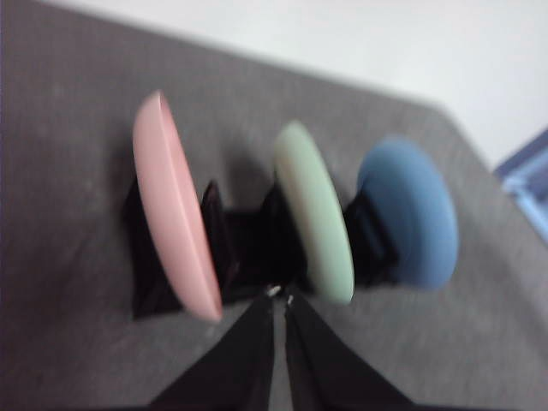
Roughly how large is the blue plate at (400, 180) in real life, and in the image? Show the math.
Real size ≈ 18.5 cm
Edges: (384, 140), (440, 286)
Size in the image = √((440 - 384)² + (286 - 140)²) = 156 px
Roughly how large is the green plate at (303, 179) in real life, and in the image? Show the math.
Real size ≈ 17.3 cm
Edges: (287, 126), (344, 302)
Size in the image = √((344 - 287)² + (302 - 126)²) = 185 px
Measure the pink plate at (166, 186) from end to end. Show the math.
Real size ≈ 16.0 cm
Edges: (145, 101), (198, 316)
Size in the image = √((198 - 145)² + (316 - 101)²) = 221 px
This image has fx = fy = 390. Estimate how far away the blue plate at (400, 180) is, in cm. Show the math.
Distance from the camera = focal length · real size / size in the image = 390 · 18.5 / 156 = 46.2 cm
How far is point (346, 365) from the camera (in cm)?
7.8
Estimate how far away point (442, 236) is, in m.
0.41
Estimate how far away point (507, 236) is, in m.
0.82
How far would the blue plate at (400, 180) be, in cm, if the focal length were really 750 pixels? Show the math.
Distance from the camera = focal length · real size / size in the image = 750 · 18.5 / 156 = 88.9 cm
